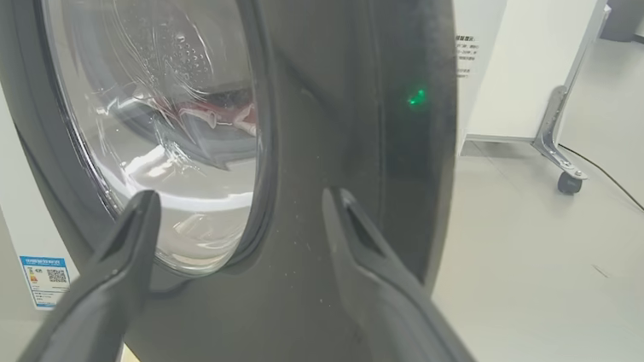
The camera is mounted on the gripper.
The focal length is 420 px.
Which is farther from the spot the photo was taken from, pixel (x=57, y=261) or pixel (x=290, y=2)? Reply in plain English.
=> Comparing how far pixel (x=57, y=261) and pixel (x=290, y=2) are from the camera, the farther is pixel (x=57, y=261).
I need the actual distance from pixel (x=57, y=261) to pixel (x=629, y=183), not the on-screen one. Reply in plain English.
=> The vector from pixel (x=57, y=261) to pixel (x=629, y=183) has a length of 136 centimetres.
How much more depth does pixel (x=629, y=183) have than pixel (x=517, y=321)? Reply in plain English.
=> From the camera, pixel (x=629, y=183) is more distant than pixel (x=517, y=321) by 50 centimetres.
Tell me the distance between the camera and pixel (x=2, y=143). Reply in plain English.
=> From the lens, pixel (x=2, y=143) is about 41 centimetres away.
